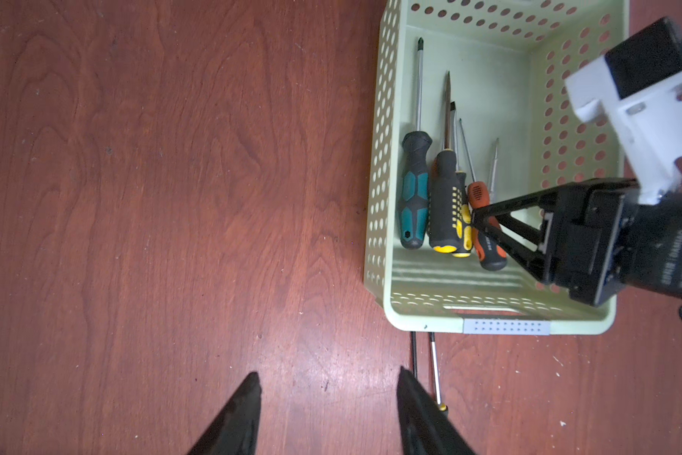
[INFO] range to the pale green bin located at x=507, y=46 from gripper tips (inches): 14.8
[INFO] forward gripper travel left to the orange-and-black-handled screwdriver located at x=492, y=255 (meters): 0.152
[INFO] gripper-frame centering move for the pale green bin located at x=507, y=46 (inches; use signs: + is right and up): [7.9, 5.2]
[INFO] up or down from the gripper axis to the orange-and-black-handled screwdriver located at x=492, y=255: down
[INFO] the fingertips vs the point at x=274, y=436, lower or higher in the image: higher
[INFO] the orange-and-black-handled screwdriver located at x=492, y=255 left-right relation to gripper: right
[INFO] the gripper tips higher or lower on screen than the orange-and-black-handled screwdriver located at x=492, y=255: lower
